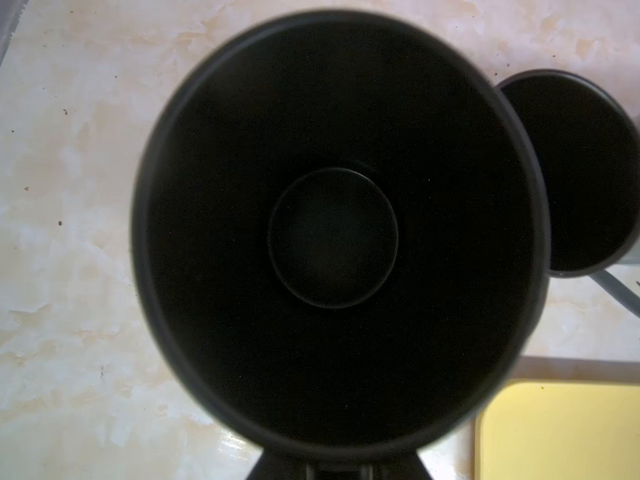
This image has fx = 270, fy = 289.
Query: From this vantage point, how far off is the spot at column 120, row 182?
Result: 20.7 cm
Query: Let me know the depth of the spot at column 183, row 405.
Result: 19.6 cm
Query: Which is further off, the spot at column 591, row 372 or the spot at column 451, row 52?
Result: the spot at column 591, row 372
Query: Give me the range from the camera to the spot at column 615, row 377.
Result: 20.0 cm
